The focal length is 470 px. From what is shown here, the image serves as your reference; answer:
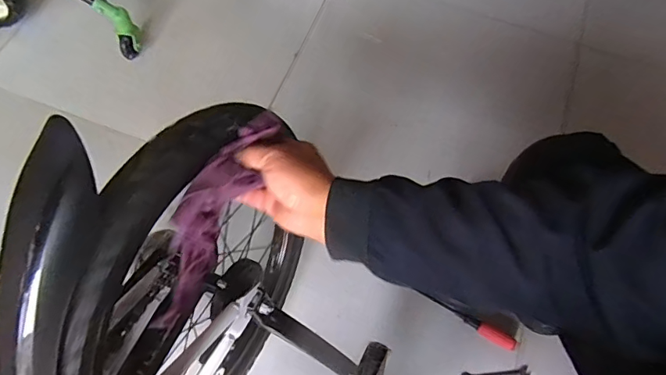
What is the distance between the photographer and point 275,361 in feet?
2.623

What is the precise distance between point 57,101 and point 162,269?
0.611 metres

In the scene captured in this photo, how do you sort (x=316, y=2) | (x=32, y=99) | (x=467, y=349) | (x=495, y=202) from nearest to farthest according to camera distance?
(x=495, y=202), (x=467, y=349), (x=32, y=99), (x=316, y=2)

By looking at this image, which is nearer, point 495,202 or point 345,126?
point 495,202

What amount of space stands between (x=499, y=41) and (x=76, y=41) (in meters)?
0.951

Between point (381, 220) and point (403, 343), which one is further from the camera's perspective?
point (403, 343)

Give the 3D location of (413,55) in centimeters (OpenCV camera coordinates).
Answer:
(18.9, -31.1, 111.3)

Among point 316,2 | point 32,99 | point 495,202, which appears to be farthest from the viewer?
point 316,2

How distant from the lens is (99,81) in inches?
39.39

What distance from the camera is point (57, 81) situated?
98.9cm

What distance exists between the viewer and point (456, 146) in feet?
3.235

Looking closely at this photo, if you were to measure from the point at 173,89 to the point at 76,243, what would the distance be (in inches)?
30.27

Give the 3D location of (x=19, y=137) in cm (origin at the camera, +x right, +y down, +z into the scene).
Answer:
(-62.7, -9.9, 94.2)

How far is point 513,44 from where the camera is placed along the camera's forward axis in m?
1.126

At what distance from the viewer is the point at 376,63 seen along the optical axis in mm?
1092

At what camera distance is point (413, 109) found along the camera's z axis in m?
1.028

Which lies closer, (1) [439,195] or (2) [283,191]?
(1) [439,195]

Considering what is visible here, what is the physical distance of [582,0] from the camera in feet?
4.988

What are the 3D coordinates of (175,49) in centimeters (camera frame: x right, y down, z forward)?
(-35.2, -30.8, 105.4)

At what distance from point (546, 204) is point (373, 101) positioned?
665mm

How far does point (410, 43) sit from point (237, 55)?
1.350 feet

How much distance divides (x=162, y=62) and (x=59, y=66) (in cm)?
20.7

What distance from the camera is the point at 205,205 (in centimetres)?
48.1
